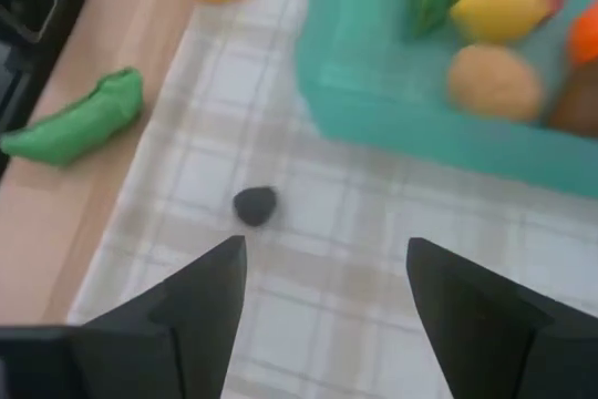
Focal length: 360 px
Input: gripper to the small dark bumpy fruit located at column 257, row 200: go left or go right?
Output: Looks like left.
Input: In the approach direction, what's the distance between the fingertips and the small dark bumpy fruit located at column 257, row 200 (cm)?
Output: 11.3 centimeters more.
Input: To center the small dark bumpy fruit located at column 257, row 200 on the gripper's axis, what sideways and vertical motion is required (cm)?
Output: Shift 3.5 centimeters left and 2.5 centimeters down.
